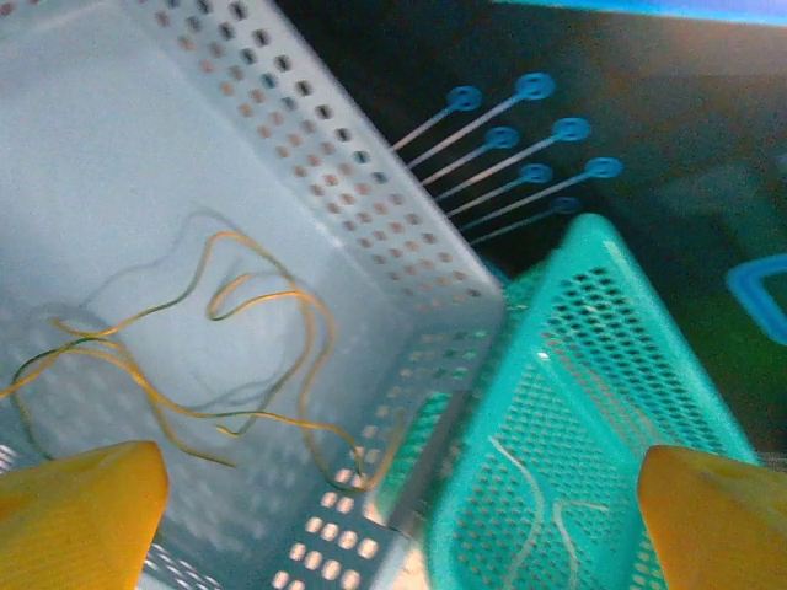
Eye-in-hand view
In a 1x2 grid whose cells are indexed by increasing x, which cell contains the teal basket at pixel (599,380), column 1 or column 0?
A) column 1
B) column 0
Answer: A) column 1
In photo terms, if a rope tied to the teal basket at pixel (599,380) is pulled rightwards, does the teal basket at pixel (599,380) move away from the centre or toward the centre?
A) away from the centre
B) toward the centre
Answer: A) away from the centre
